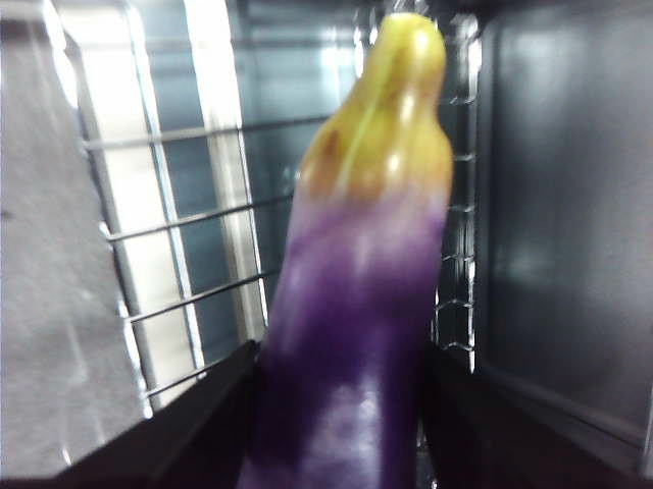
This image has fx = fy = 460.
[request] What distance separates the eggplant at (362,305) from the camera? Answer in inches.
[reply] 3.9 inches.
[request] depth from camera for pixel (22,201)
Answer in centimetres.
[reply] 16.6 centimetres.
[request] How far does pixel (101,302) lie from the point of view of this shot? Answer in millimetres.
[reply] 190 millimetres.
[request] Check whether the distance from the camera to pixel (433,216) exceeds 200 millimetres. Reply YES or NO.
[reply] NO.
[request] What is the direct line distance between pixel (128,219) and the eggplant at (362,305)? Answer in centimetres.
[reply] 13.3 centimetres.
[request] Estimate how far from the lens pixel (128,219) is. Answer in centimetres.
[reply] 19.1 centimetres.
